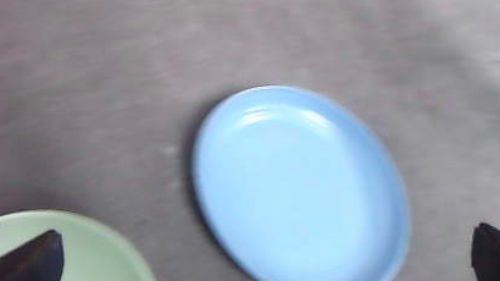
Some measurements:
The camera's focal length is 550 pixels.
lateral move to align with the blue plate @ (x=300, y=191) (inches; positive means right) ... 1
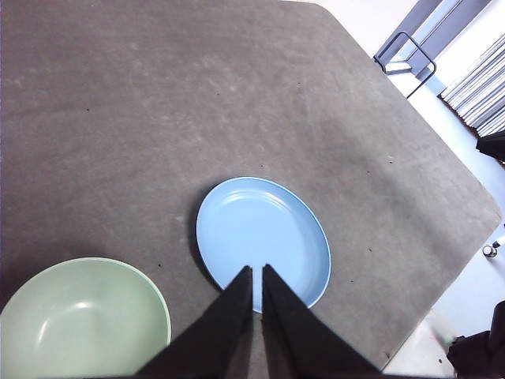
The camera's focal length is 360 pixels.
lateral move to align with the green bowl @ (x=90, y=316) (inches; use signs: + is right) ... -7
